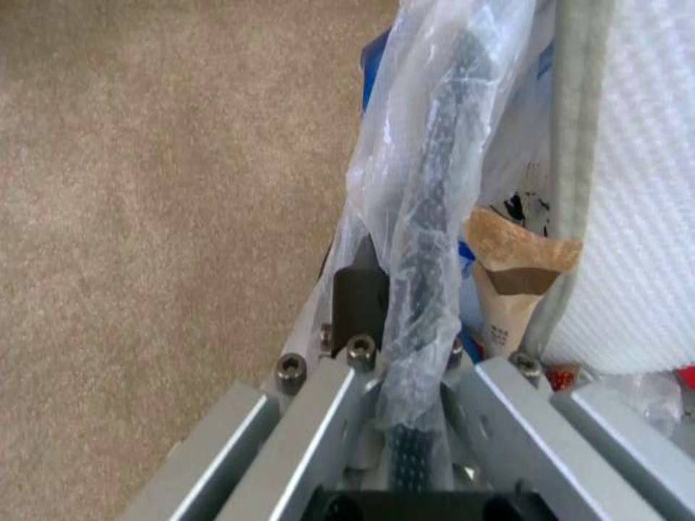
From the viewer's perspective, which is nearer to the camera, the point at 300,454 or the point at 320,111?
the point at 300,454

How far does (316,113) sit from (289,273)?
0.213m

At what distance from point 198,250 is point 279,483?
0.445m

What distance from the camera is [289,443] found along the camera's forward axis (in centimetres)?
7.3

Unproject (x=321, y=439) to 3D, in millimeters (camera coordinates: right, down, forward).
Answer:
(-5, 28, 75)

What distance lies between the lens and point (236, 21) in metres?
0.589

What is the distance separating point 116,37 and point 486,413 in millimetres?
660

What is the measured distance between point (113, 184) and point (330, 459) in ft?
1.677

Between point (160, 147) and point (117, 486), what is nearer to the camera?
point (117, 486)

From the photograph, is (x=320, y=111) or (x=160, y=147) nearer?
(x=160, y=147)

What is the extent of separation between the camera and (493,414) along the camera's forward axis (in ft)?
0.272

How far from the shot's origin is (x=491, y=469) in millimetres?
86

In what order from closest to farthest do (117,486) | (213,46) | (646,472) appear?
(646,472), (117,486), (213,46)

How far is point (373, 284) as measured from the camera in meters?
0.123

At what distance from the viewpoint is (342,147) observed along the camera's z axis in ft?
1.840

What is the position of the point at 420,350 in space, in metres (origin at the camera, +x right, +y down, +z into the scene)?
(0.021, 0.019, 0.098)

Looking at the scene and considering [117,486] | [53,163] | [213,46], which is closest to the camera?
[117,486]

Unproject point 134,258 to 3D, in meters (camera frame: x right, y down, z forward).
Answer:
(-0.271, -0.003, 0.450)

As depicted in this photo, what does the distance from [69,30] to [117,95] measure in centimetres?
11.4

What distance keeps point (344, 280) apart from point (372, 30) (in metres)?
0.611

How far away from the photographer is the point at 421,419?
0.097m

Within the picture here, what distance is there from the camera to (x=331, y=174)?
1.781 feet

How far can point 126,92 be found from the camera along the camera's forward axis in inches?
20.24
